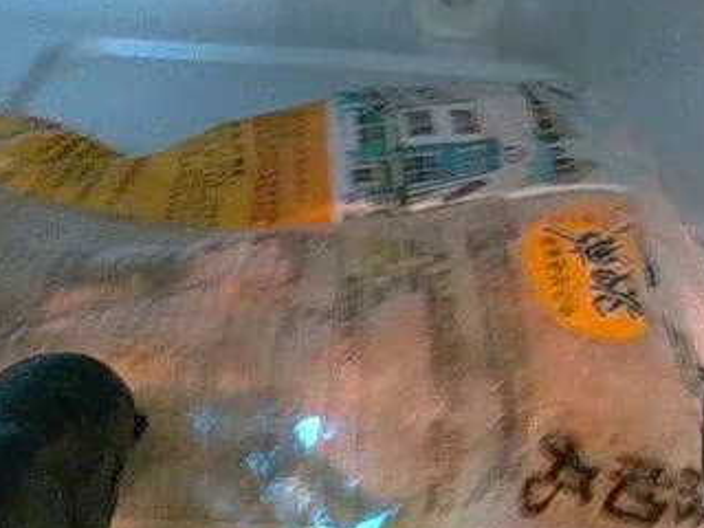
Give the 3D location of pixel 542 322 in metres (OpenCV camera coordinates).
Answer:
(0.025, 0.008, 0.117)

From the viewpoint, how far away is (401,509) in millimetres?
102

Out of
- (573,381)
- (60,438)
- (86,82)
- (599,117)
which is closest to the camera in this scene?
(60,438)

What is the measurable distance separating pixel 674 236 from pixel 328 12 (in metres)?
0.174

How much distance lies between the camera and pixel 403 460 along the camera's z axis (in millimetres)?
103

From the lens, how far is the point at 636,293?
0.122 m

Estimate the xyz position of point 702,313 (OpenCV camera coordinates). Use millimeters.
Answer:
(49, 7, 125)

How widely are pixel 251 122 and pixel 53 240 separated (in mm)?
52

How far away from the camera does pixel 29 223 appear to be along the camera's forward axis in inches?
5.66

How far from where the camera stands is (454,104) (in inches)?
6.88

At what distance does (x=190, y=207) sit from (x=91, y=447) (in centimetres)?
7.5

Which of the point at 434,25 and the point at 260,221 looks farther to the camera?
the point at 434,25

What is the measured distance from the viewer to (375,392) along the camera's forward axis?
4.22 inches

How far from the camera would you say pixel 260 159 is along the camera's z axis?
165mm

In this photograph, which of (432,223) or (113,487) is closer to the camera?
(113,487)

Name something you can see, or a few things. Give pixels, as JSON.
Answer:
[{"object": "clear plastic food packet", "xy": [282, 350]}]

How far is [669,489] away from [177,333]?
64mm

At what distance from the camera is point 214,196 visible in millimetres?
158
